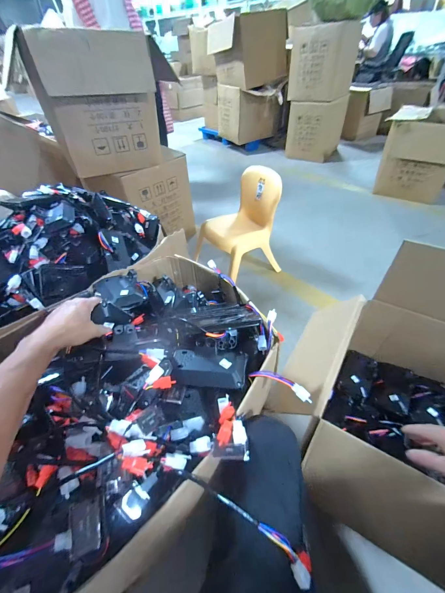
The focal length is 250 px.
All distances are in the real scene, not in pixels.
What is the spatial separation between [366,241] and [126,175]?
4.823ft

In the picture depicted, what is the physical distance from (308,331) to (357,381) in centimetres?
21.3

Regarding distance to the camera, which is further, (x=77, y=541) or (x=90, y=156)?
(x=90, y=156)

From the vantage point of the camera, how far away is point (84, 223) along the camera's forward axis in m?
0.703

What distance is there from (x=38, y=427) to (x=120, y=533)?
0.188 meters

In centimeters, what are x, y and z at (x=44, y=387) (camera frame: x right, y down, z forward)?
(-28.1, 14.4, 39.5)

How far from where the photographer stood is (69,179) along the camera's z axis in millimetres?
1602

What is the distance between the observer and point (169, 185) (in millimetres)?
1389

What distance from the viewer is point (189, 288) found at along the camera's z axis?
788mm

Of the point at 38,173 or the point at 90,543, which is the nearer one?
the point at 90,543

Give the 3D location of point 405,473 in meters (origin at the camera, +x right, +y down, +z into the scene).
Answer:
(0.346, 0.335, 0.475)

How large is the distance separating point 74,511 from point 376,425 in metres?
0.795

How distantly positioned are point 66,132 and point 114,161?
21.4 centimetres

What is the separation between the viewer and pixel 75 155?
1130mm

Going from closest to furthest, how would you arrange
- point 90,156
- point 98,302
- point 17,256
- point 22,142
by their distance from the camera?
1. point 98,302
2. point 17,256
3. point 90,156
4. point 22,142

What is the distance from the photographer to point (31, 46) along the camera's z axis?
865mm

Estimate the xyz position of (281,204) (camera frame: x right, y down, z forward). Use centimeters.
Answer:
(49.3, -76.9, 209.9)

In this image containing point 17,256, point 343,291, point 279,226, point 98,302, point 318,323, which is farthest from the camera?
point 279,226

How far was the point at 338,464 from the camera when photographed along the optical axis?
1.836 feet

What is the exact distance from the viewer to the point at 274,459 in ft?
1.261

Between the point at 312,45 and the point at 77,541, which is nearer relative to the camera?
the point at 77,541

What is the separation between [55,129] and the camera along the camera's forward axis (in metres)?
1.059

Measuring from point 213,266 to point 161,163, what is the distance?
89.4cm
